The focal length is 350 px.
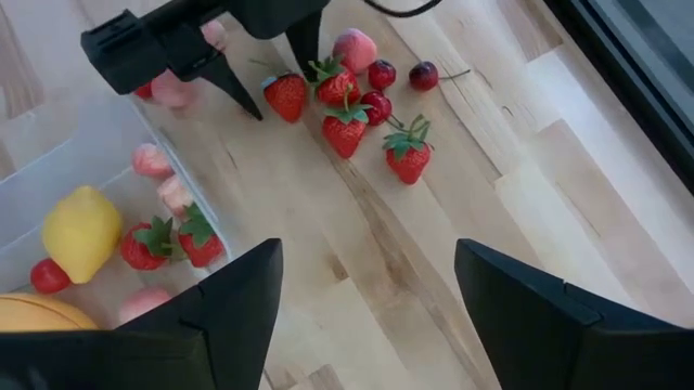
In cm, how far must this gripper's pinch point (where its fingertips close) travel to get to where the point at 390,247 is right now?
16.1

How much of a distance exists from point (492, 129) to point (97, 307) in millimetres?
329

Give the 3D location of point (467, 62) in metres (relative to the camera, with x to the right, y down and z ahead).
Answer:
(0.103, -0.110, 0.297)

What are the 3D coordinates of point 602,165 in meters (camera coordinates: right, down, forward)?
(0.210, -0.023, 0.286)

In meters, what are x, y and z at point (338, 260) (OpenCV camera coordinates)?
(-0.005, 0.050, 0.264)

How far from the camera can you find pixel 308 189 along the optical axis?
0.272 m

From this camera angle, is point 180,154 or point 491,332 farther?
point 180,154

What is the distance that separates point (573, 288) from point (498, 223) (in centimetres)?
21.0

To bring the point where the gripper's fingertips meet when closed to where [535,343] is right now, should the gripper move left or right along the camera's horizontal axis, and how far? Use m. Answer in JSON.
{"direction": "right", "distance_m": 0.029}

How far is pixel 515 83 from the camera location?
0.295 metres

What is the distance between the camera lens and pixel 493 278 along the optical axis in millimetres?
88

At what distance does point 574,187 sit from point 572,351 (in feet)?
0.859

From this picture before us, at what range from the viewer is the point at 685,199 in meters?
0.283

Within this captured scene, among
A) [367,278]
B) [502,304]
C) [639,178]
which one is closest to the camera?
[502,304]

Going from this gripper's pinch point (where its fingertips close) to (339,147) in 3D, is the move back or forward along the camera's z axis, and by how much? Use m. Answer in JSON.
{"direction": "forward", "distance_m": 0.155}

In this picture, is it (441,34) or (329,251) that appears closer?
(329,251)

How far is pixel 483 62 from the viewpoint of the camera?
29.7 centimetres

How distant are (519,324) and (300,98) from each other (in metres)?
0.228

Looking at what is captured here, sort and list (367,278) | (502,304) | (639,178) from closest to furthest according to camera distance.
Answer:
(502,304), (367,278), (639,178)

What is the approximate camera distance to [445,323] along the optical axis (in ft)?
0.849

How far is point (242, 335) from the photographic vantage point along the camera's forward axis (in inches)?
2.73

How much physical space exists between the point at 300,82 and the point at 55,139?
19.5 cm

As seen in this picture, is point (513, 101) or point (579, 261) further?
point (513, 101)

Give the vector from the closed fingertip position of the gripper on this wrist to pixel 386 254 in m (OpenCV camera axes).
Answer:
(0.020, 0.027, 0.157)

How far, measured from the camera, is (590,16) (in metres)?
0.291

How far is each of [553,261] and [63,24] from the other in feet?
1.434

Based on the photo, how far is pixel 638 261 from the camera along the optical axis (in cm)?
27.3
